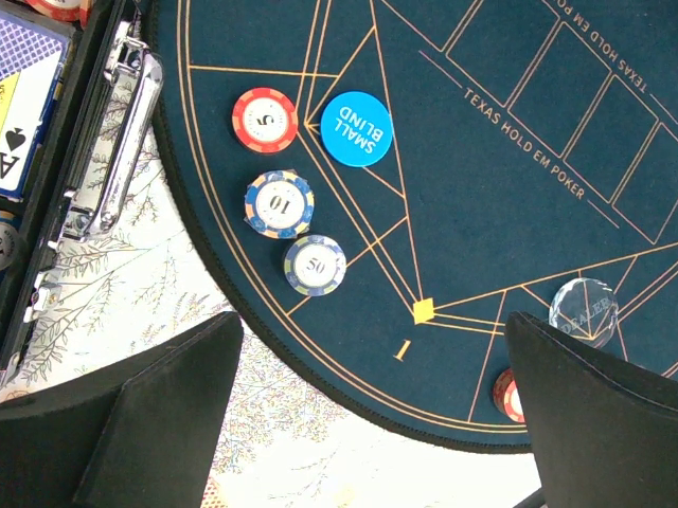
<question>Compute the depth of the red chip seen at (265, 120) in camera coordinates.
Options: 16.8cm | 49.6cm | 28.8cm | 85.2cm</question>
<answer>28.8cm</answer>
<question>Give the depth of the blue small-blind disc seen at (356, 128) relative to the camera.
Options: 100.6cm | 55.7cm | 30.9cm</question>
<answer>30.9cm</answer>
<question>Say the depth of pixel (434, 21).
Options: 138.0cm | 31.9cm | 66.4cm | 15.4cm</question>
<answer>31.9cm</answer>
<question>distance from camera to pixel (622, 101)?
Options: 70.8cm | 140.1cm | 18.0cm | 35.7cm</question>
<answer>35.7cm</answer>
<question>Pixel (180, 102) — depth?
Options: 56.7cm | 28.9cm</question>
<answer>28.9cm</answer>
